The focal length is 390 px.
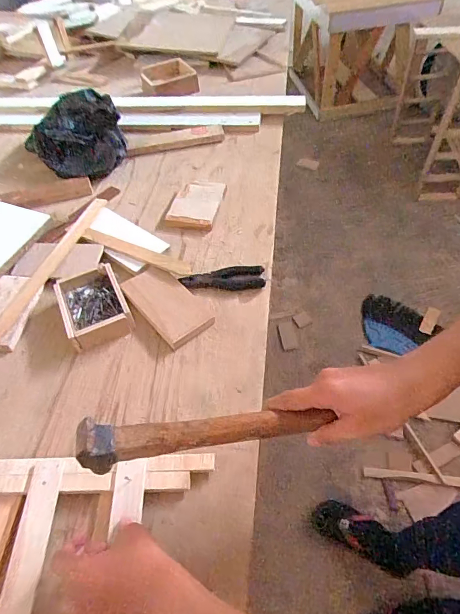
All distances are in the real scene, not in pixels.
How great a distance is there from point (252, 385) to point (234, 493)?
149mm

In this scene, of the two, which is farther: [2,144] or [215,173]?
[2,144]

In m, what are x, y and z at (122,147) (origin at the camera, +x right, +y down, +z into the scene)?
(-0.257, -0.381, 0.927)

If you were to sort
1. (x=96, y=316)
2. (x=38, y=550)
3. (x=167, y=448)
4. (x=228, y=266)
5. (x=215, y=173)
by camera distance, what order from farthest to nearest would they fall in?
(x=215, y=173) > (x=228, y=266) > (x=96, y=316) > (x=38, y=550) > (x=167, y=448)

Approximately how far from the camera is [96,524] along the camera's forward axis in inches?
18.14

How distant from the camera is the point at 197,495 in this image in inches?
18.58

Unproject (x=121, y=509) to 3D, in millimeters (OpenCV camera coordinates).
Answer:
(-122, 227, 435)

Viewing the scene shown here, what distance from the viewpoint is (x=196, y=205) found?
78.2 centimetres

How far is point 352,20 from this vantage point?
229.0 centimetres

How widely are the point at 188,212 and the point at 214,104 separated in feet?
1.462

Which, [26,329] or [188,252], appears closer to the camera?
[26,329]

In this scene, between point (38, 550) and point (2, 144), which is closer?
point (38, 550)

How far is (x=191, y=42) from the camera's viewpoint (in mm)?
1576

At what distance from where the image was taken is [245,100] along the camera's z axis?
3.400 ft

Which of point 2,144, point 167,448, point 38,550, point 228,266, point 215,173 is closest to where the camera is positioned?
point 167,448

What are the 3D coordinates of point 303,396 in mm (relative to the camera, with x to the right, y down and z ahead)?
(70, 86, 374)

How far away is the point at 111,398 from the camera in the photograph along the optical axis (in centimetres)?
55.1

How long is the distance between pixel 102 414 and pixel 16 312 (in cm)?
25.8

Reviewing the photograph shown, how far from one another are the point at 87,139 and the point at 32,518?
2.589ft

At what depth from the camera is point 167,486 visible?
45.9 cm

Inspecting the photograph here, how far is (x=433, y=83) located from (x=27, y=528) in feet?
8.008

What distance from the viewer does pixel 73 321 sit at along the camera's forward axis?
0.615 metres

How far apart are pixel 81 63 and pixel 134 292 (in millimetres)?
1112
